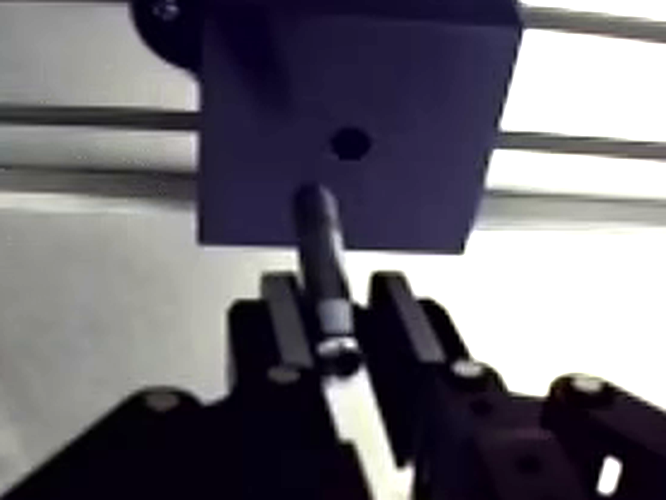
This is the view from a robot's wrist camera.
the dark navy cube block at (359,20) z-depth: 0.203 meters
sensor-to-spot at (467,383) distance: 0.140 meters
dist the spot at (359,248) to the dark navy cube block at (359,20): 0.071 meters
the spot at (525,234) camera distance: 0.338 meters
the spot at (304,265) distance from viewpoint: 0.191 meters
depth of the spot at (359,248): 0.252 meters
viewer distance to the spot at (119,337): 0.372 meters
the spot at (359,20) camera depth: 0.203 meters
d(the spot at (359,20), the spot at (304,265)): 0.057 meters
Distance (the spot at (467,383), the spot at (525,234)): 0.207 meters
